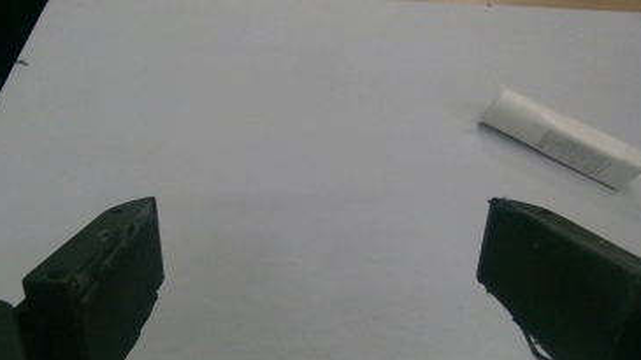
How wide does the hand have to open to take the white tube at (564, 139), in inches? A rough figure will do. Number only.
=> 1
